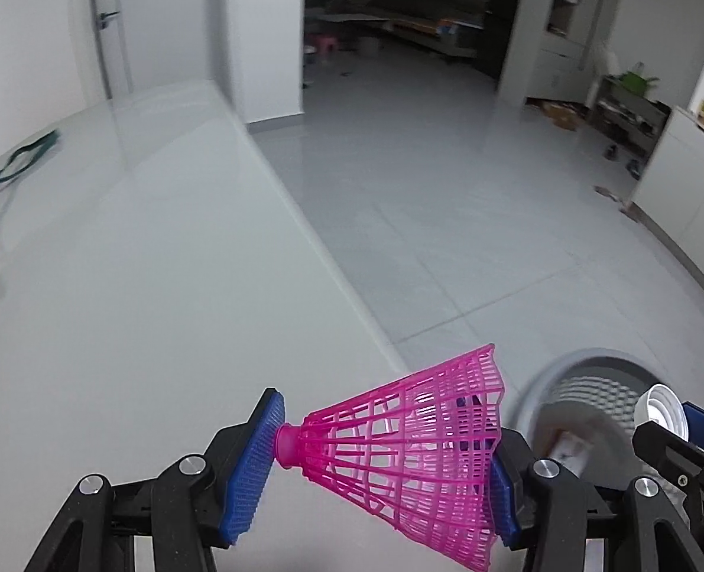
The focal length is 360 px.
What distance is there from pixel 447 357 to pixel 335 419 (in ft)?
3.522

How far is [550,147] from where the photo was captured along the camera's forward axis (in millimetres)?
2327

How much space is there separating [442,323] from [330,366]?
0.989 meters

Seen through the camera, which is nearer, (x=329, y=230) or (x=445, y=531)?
(x=445, y=531)

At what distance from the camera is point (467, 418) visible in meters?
0.089

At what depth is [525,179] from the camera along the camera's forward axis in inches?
75.60

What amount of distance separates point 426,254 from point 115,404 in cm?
130.2

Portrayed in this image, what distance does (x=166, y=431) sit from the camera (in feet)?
0.733

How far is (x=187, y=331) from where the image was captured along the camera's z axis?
11.08 inches

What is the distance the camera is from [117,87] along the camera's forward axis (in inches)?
66.67

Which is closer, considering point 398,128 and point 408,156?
point 408,156

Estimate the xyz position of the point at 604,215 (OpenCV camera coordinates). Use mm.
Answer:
(1511, -446, 1771)

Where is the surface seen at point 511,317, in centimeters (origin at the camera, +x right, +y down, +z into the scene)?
(58.2, 11.2, 123.3)

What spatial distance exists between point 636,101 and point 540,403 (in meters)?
3.940

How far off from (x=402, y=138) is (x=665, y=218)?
1.773 meters

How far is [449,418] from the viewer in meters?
0.091

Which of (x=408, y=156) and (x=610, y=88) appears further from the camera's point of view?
(x=610, y=88)

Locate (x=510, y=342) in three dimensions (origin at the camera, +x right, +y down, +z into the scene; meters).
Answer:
(0.549, 0.193, 1.162)

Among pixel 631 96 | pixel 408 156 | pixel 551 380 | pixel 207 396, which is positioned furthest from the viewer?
pixel 631 96

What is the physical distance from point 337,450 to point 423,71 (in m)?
4.104

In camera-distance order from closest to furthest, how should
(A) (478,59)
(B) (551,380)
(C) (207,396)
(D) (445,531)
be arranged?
1. (D) (445,531)
2. (C) (207,396)
3. (B) (551,380)
4. (A) (478,59)

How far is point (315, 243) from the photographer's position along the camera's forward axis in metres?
0.358

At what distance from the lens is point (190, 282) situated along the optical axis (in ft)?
1.042
